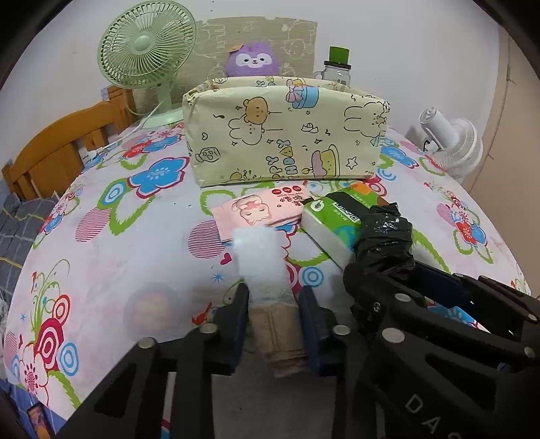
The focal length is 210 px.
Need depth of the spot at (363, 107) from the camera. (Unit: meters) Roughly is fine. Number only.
0.15

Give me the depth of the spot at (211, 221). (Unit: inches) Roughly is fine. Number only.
7

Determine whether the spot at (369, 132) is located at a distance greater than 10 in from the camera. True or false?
False.

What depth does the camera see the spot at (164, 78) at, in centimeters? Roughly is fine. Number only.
30

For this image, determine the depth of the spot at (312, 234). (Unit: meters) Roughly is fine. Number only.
0.16

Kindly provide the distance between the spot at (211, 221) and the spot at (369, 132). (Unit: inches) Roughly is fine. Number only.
7

